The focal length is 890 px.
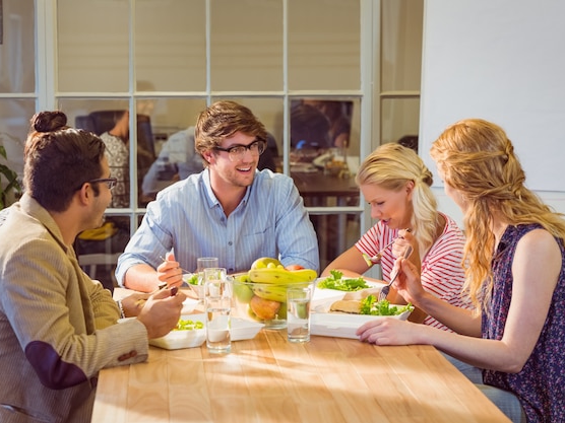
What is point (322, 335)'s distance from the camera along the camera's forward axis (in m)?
2.22

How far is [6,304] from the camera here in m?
1.86

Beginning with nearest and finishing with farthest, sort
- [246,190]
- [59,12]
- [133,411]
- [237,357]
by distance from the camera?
[133,411]
[237,357]
[246,190]
[59,12]

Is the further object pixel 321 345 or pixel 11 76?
pixel 11 76

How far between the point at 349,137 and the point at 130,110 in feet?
3.59

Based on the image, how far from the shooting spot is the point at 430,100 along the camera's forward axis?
13.3ft

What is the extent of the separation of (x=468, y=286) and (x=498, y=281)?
1.09 feet

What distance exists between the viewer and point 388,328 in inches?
85.1

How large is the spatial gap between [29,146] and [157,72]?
2.39m

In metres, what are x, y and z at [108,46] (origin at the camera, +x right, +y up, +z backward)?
(-0.86, 0.82, -4.41)

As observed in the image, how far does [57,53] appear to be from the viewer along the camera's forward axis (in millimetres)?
4380

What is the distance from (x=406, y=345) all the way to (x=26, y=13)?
3028 mm

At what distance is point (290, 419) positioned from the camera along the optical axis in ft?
5.29

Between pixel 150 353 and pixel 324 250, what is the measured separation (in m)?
2.57

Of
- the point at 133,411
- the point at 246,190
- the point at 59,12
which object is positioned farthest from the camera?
the point at 59,12

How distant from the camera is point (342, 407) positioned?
1.67m

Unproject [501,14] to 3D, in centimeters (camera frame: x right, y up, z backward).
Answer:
(97, 87, -392)

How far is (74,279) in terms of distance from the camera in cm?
201

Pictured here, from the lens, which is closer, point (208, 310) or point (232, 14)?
point (208, 310)

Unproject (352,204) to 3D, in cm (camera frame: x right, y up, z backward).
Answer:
(35, 4, -451)

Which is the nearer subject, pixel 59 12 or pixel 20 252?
pixel 20 252

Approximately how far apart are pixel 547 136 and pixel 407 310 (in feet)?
6.01

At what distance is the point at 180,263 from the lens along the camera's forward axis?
328 cm
